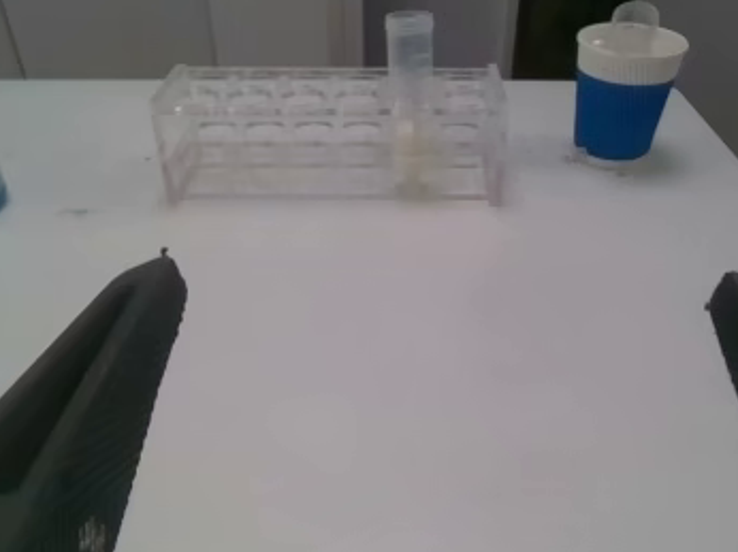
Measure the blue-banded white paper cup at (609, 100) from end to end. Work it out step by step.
Physical size: about 11.3 cm
Edges: (589, 155), (646, 6)
Apparent size = sqrt((646 - 589)^2 + (155 - 6)^2) = 160 px
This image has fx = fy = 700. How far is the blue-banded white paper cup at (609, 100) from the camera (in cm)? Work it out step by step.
Distance from the camera = focal length * physical size / apparent size = 700 * 11.3 / 160 = 49.4 cm
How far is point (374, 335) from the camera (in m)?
0.382
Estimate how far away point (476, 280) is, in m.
0.420
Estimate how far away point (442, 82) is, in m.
0.499
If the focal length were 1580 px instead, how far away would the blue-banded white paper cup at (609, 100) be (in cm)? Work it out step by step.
Distance from the camera = focal length * physical size / apparent size = 1580 * 11.3 / 160 = 111.6 cm
